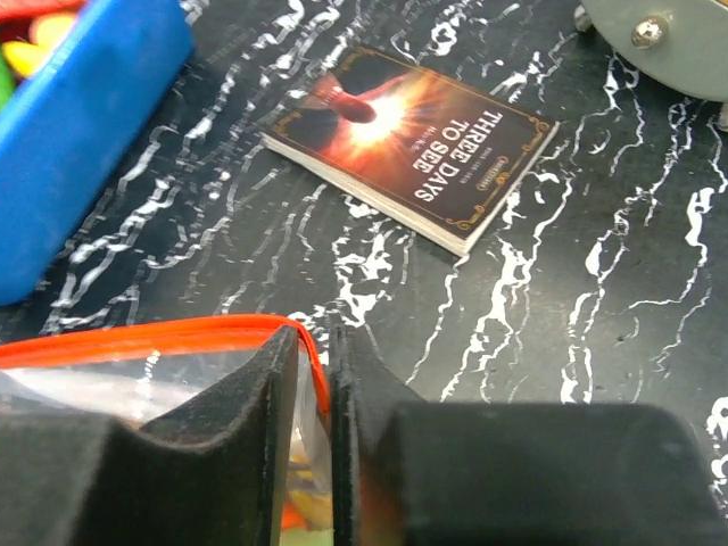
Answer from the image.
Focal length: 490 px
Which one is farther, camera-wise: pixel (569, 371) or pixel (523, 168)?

Pixel (523, 168)

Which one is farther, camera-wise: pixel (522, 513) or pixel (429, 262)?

Pixel (429, 262)

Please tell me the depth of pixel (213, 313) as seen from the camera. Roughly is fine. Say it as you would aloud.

Thirty-nine centimetres

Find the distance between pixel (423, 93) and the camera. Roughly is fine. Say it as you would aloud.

Forty-four centimetres

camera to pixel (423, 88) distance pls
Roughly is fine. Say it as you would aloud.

Forty-four centimetres

